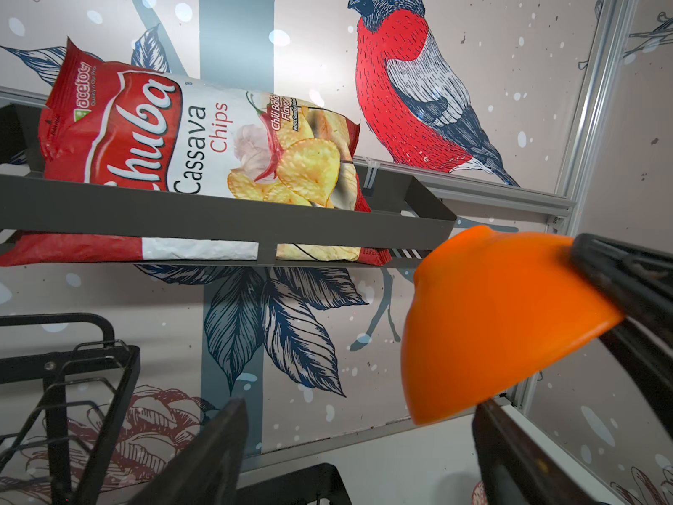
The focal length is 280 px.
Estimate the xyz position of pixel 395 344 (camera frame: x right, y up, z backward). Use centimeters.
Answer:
(11.3, -16.1, -52.9)

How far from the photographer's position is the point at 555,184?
1.802 feet

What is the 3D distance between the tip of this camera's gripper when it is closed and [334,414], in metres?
0.47

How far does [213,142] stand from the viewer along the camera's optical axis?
259mm

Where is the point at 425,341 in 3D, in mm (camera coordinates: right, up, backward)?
(34, -31, -105)

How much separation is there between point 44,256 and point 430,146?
1.509 feet

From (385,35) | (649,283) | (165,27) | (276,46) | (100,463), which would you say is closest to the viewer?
(649,283)

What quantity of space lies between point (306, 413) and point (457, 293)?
467 mm

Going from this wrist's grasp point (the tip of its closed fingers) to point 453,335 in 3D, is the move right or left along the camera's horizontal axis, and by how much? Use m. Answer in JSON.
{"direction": "right", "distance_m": 0.033}

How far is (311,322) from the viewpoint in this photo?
1.526 feet

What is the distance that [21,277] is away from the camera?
338 mm

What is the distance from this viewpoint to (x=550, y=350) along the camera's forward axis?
7.5cm

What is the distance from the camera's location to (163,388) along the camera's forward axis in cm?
41.1

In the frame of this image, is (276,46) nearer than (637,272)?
No

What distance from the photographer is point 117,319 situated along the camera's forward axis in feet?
1.23

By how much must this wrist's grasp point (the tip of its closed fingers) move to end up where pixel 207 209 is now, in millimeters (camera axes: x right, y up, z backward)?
(-101, 79, -122)

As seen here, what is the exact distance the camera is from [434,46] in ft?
1.38

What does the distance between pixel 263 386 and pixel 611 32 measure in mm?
838

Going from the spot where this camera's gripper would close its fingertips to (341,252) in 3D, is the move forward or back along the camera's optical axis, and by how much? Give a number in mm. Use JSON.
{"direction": "forward", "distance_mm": 177}

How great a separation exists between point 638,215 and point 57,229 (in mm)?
744

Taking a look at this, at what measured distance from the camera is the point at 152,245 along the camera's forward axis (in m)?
0.22

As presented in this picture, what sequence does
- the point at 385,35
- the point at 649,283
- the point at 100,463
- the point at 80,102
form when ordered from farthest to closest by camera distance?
the point at 385,35, the point at 80,102, the point at 100,463, the point at 649,283

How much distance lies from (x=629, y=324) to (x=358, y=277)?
399 mm

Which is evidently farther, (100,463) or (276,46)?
(276,46)

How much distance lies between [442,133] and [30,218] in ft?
1.58

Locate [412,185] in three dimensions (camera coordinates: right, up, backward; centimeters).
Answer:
(10.6, 8.7, -38.5)
